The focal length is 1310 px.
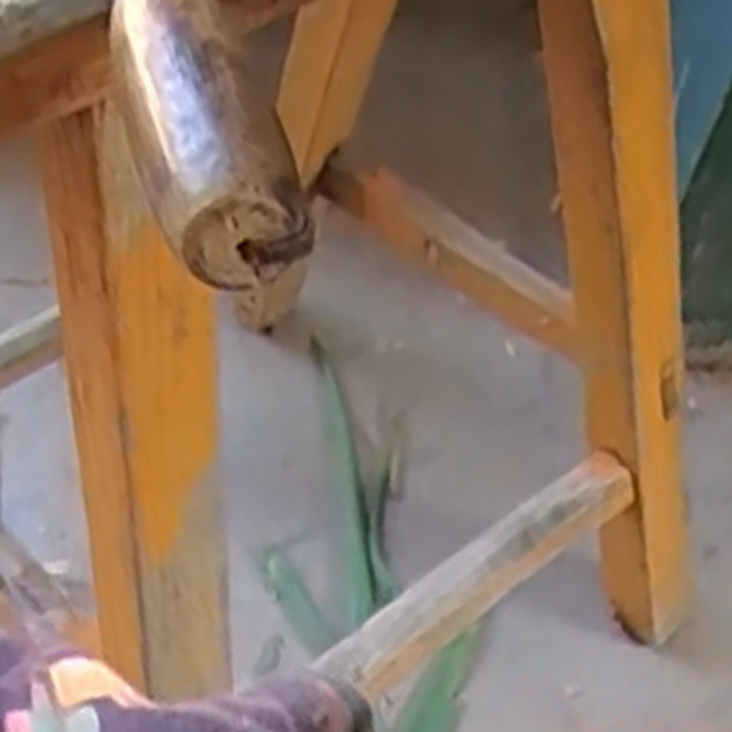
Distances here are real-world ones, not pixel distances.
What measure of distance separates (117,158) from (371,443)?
508mm

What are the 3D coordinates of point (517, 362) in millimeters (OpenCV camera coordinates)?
(99, -2, 858)

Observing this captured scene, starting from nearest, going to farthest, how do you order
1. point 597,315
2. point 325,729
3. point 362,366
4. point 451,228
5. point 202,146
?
point 325,729
point 202,146
point 597,315
point 451,228
point 362,366

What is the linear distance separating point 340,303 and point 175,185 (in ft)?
2.09

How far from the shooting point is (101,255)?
35.9 cm

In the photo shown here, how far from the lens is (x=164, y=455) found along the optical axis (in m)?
0.41

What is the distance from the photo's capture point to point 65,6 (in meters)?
0.31

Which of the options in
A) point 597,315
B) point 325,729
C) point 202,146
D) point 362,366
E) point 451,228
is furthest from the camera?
point 362,366

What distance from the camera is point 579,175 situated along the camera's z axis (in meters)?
0.53

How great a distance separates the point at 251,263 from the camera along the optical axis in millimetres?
247

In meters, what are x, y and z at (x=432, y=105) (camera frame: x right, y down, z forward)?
(0.046, -0.182, 0.922)

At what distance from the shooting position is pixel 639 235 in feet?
1.77

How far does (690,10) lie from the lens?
2.403 feet

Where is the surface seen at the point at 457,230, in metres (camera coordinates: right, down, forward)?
(0.046, -0.069, 0.668)

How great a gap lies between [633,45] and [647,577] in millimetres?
310

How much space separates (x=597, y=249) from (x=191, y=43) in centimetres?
32.7

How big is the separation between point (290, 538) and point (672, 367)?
0.28 metres

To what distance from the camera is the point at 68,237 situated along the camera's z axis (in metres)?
0.37

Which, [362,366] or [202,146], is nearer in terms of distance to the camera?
[202,146]

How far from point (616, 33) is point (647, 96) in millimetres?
41

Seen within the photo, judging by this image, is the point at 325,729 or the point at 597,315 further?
the point at 597,315

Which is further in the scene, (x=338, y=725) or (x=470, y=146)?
(x=470, y=146)

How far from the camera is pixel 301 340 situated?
868 mm
